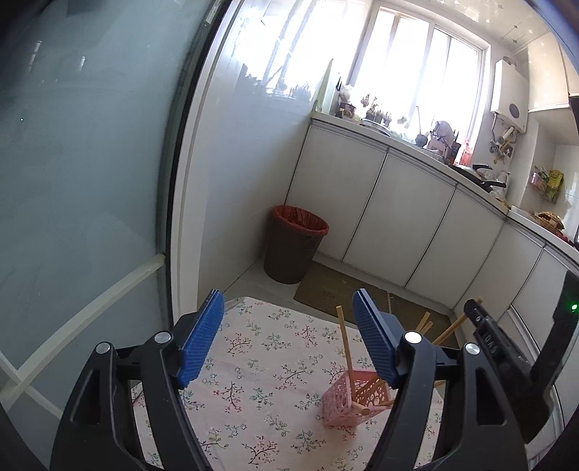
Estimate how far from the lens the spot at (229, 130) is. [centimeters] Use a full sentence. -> The image puts the spot at (229, 130) at a depth of 46.3 cm.
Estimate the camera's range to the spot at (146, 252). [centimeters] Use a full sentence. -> Measured from the camera, the spot at (146, 252) is 24.1 cm away.
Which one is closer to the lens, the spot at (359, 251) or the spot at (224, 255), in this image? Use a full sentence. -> Comparing the spot at (359, 251) with the spot at (224, 255), the nearer to the camera is the spot at (224, 255).
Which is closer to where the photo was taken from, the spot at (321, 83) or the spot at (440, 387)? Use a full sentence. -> Depth-wise, of the spot at (321, 83) and the spot at (440, 387), the nearer is the spot at (440, 387).
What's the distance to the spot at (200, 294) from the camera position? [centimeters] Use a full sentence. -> The spot at (200, 294) is at a depth of 65.9 cm.
